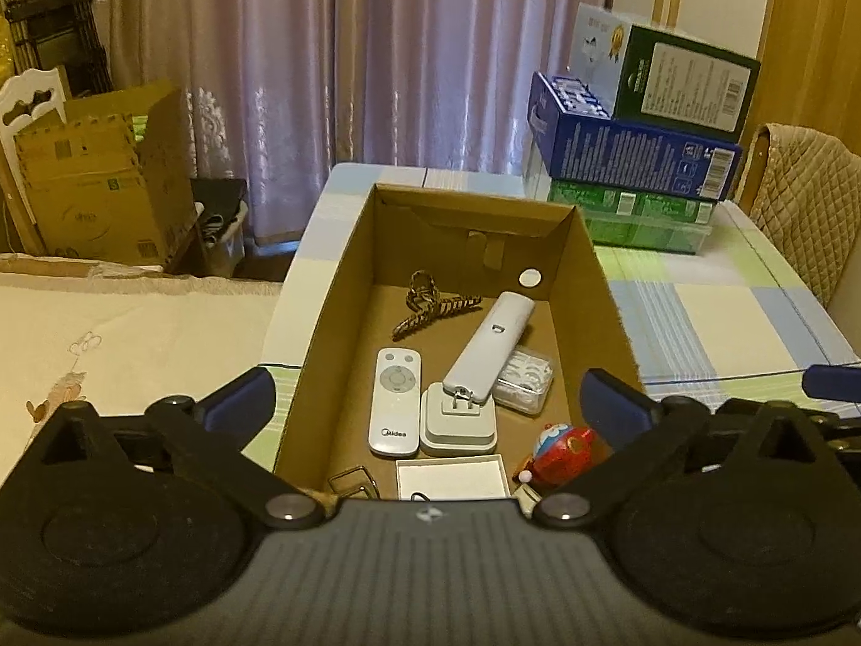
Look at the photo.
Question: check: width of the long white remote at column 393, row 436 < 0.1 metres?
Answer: Yes

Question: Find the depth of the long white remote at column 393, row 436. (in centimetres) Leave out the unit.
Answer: 36.3

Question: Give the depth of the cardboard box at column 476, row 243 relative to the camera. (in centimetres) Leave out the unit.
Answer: 49.9

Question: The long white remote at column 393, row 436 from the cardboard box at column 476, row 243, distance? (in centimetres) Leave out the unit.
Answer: 22.5

